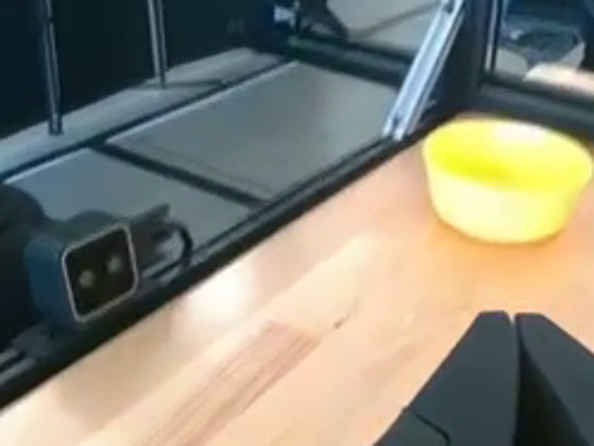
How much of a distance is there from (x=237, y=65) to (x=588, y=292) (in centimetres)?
295.4

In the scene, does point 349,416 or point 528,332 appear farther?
point 349,416

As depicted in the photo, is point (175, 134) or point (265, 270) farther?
point (175, 134)

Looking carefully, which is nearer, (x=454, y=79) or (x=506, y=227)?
(x=506, y=227)

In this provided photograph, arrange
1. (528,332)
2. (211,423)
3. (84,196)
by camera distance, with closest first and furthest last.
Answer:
(528,332) < (211,423) < (84,196)

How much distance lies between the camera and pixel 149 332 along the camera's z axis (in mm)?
462

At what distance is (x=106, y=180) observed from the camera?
244.9 centimetres

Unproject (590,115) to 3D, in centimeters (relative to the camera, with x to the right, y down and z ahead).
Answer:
(28.2, -10.4, 71.1)

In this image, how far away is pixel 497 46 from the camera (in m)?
0.763

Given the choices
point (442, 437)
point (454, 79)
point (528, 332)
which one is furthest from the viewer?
point (454, 79)

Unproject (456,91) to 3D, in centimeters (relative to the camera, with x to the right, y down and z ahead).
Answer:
(15.9, -13.0, 75.5)

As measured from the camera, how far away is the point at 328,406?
1.317 ft

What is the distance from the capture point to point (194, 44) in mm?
3236

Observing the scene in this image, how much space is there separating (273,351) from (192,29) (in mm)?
2909

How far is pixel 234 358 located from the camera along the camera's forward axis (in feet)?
1.440

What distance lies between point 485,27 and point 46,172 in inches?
77.64

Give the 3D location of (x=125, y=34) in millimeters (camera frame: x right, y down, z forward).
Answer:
(-606, -685, 2974)

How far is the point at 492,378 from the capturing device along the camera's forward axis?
80mm

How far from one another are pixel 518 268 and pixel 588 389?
1.508 ft

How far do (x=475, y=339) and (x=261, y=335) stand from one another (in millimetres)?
372

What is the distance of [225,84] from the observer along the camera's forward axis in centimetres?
320.5

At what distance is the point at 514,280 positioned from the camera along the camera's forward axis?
0.506m

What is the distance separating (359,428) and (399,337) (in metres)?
0.080
